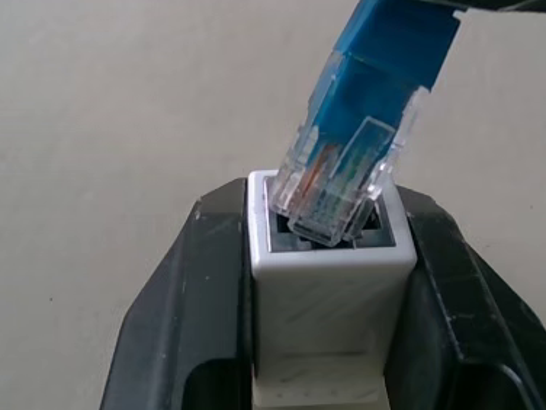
How much further from the lens than point <294, 266> is point <190, 133> (centimetres)? Format: JSON
Answer: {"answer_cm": 4.6}
Out of point <113, 198> and point <408, 109>, which one is the farther away? Format: JSON
Answer: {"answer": "point <113, 198>"}
I'm trying to tell which is farther from the camera, the white coupler at <328, 288> or point <115, 218>. Format: JSON
Answer: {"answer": "point <115, 218>"}
Estimate depth: point <357, 228>. Give it in centimetres. Format: JSON
Answer: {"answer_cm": 7.4}
Length of the straight line joining point <294, 266> and the white coupler at <328, 288> (centimetres)? Format: JSON
Answer: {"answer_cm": 0.6}
